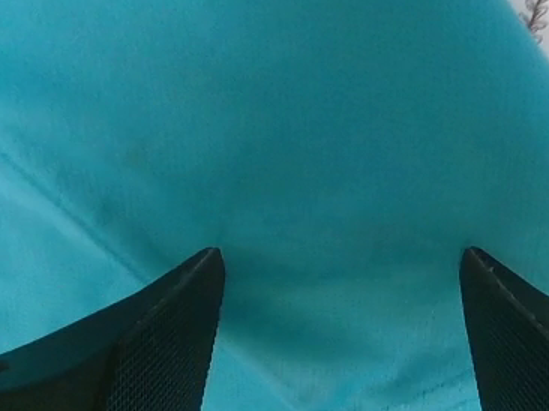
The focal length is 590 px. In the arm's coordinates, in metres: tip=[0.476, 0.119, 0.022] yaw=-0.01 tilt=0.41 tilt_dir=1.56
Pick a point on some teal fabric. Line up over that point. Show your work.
Teal fabric: pixel (159, 41)
Going straight down, the gripper lands at: (340, 255)
Gap right in the picture ≈ -0.039 m
Gap up in the picture ≈ 0.055 m
Picture right, in the arm's axes = (cos(yaw), sin(yaw)) = (cos(-0.01), sin(-0.01)) = (1.000, -0.010)
Picture up, in the arm's axes = (-sin(yaw), cos(yaw)) = (0.010, 1.000)
Move = gap right · picture right + gap up · picture up = -0.039 · (1.000, -0.010) + 0.055 · (0.010, 1.000) = (-0.038, 0.055) m
New position = tip + move = (0.476, 0.119) + (-0.038, 0.055) = (0.438, 0.174) m
Length of the move = √((-0.038)² + 0.055²) = 0.067 m
Lined up before moving (within 0.02 m)? 0.067 ≥ 0.02, so no
